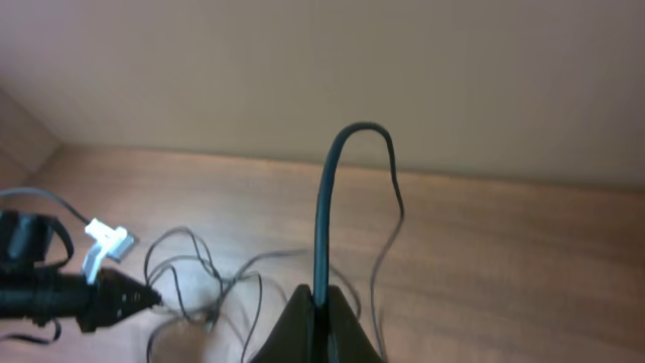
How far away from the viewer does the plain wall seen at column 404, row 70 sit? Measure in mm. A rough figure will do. From the viewpoint of this photo, the plain wall seen at column 404, row 70 is 473 mm away.
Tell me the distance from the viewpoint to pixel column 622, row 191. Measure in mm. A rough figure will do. The depth of pixel column 622, row 191 is 531 mm.
